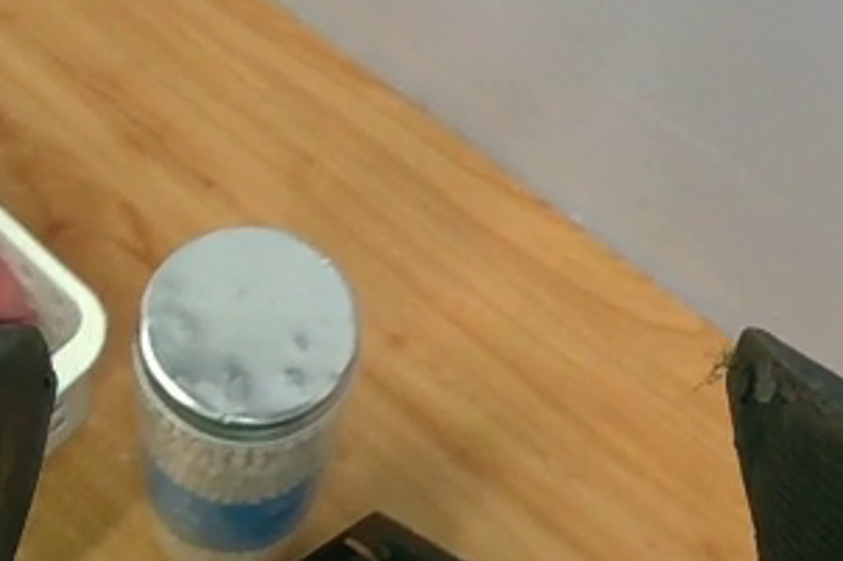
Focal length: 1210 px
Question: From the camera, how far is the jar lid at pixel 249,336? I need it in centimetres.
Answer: 30.8 centimetres.

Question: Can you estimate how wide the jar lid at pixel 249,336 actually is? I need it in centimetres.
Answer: 5.5 centimetres.

